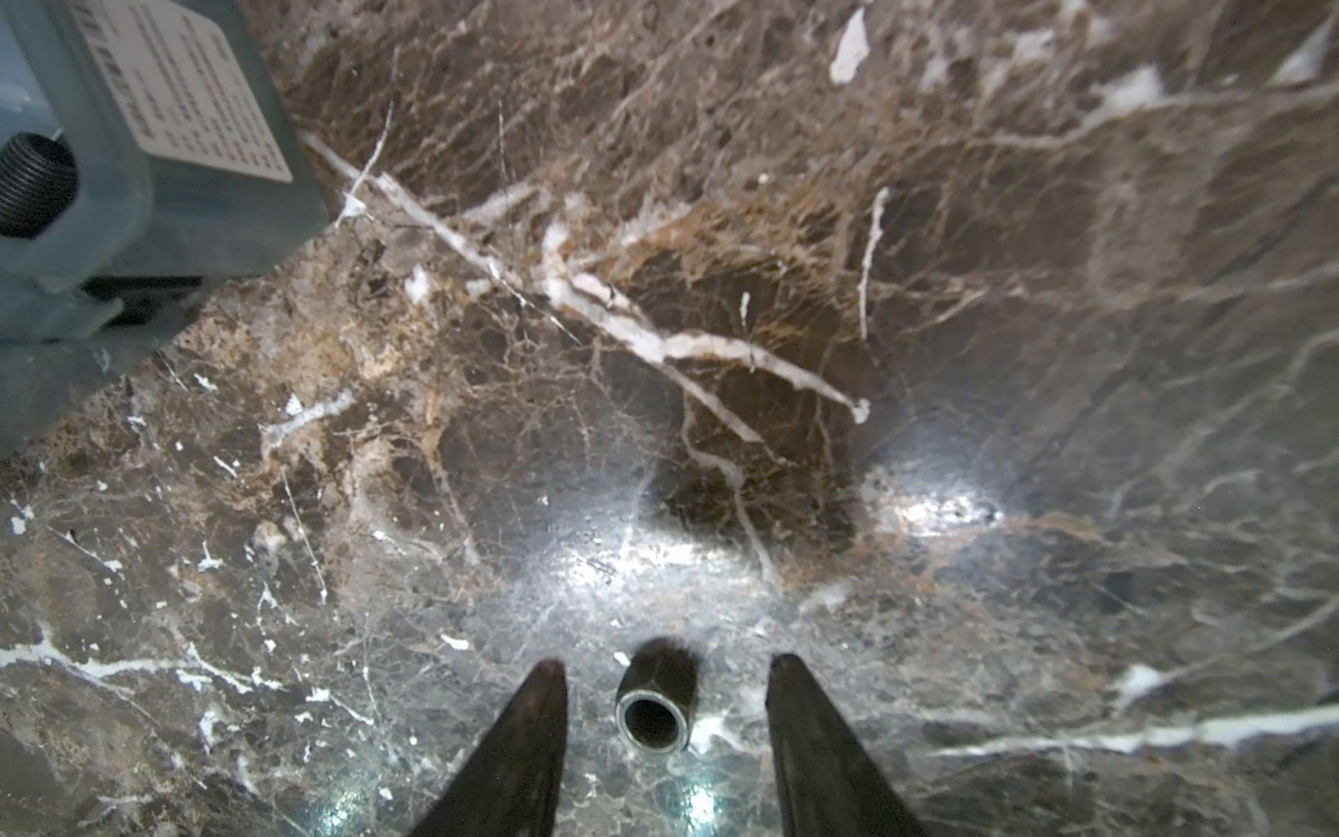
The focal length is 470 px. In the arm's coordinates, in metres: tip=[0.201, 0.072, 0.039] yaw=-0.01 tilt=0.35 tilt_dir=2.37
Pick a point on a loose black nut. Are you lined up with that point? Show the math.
Loose black nut: pixel (657, 702)
Where the gripper would land: (701, 589)
Offset right in the image ~ -0.009 m
Offset up in the image ~ -0.025 m
Image right, in the arm's axes = (cos(yaw), sin(yaw)) = (cos(-0.01), sin(-0.01)) = (1.000, -0.010)
Image up, in the arm's axes = (-sin(yaw), cos(yaw)) = (0.010, 1.000)
Move = offset right * image right + offset up * image up = -0.009 * (1.000, -0.010) + (-0.025) * (0.010, 1.000) = (-0.009, -0.025) m
New position = tip + move = (0.201, 0.072) + (-0.009, -0.025) = (0.192, 0.047) m
Distance to move = sqrt((-0.009)**2 + (-0.025)**2) = 0.027 m
Lined up (within 0.02 m)? 0.027 >= 0.02, so no
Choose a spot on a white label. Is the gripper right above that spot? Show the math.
White label: pixel (210, 95)
Where the gripper would land: (701, 589)
Offset right in the image ~ -0.103 m
Offset up in the image ~ 0.109 m
Image right, in the arm's axes = (cos(yaw), sin(yaw)) = (cos(-0.01), sin(-0.01)) = (1.000, -0.010)
Image up, in the arm's axes = (-sin(yaw), cos(yaw)) = (0.010, 1.000)
Move = offset right * image right + offset up * image up = -0.103 * (1.000, -0.010) + 0.109 * (0.010, 1.000) = (-0.102, 0.110) m
New position = tip + move = (0.201, 0.072) + (-0.102, 0.110) = (0.099, 0.182) m
Distance to move = sqrt((-0.102)**2 + 0.110**2) = 0.150 m
Lined up (within 0.02 m)? 0.150 >= 0.02, so no
